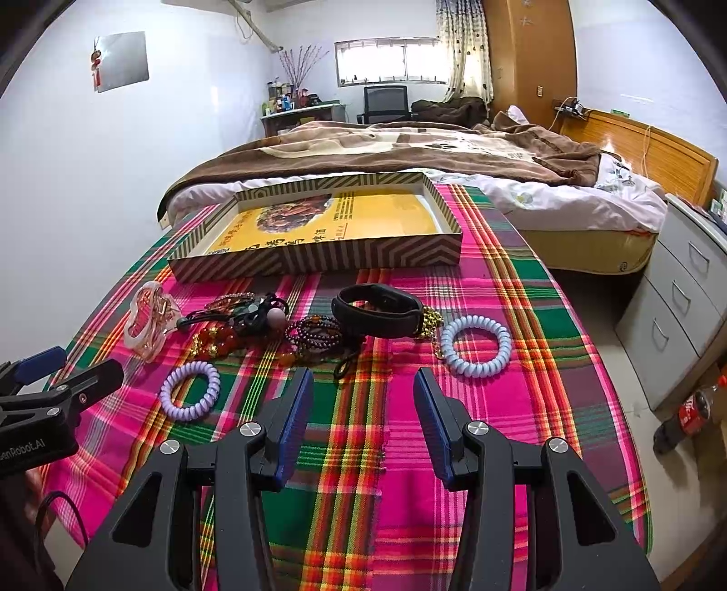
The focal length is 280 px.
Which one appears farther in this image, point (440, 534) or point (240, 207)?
point (240, 207)

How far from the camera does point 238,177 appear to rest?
0.770 metres

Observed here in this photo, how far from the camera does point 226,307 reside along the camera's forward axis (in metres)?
0.242

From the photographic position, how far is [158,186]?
48.04 inches

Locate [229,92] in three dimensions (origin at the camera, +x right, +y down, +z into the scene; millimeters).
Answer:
(-1074, -1735, 1597)

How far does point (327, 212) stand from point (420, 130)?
1.603 metres

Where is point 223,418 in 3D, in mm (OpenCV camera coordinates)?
(-91, 74, 158)

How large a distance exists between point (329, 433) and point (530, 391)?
5.16 inches

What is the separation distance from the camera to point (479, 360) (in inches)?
7.03

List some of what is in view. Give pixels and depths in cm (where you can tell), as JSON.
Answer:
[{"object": "cola bottle", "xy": [685, 416]}, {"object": "plaid cloth", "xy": [522, 291], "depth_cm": 22.9}]

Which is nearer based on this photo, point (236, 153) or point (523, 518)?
point (523, 518)

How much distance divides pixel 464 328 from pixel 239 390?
6.62 inches

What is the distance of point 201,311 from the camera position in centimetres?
23.7

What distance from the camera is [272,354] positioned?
19.8cm

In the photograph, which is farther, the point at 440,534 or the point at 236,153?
the point at 236,153

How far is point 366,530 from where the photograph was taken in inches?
4.12

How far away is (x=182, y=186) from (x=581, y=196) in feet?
4.230

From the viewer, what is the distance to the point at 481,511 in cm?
4.6
